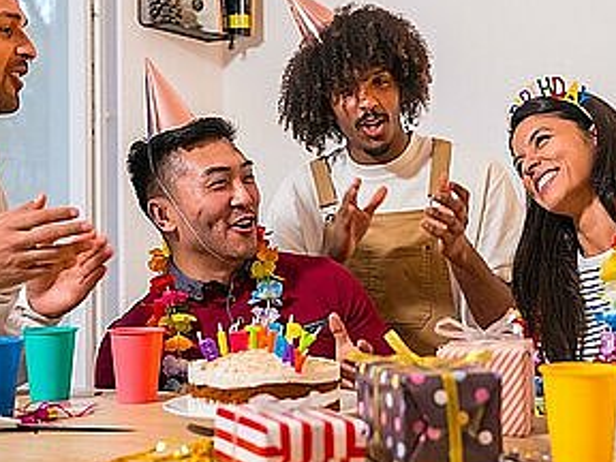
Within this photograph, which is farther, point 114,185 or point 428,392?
point 114,185

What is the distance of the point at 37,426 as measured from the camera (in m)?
1.81

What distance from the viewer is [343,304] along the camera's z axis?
2.78 metres

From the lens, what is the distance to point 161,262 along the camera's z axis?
2794 millimetres

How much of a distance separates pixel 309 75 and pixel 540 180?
3.45 ft

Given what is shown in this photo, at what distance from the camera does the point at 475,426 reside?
143cm

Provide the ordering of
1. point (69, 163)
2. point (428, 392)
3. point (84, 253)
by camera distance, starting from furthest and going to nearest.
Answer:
point (69, 163)
point (84, 253)
point (428, 392)

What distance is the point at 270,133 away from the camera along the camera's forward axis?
14.5 ft

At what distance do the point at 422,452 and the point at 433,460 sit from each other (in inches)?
0.6

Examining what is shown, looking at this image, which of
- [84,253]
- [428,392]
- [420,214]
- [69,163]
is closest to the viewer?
[428,392]

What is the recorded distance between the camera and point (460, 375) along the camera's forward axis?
142 cm

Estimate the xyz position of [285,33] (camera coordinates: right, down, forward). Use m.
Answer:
(-0.07, -0.65, 4.38)

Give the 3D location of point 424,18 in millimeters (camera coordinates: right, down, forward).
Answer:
(360, -658, 4125)

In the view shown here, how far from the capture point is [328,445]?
4.61 ft

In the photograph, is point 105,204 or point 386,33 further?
point 105,204

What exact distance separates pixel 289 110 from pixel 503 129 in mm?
831

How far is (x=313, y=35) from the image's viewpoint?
358 cm

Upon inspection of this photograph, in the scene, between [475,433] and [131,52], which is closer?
[475,433]

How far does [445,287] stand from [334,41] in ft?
2.28

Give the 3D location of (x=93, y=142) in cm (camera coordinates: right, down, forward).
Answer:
(-62, -26, 388)

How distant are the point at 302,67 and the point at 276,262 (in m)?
0.81

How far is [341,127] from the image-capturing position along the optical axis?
3333 millimetres

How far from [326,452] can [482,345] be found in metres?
0.36
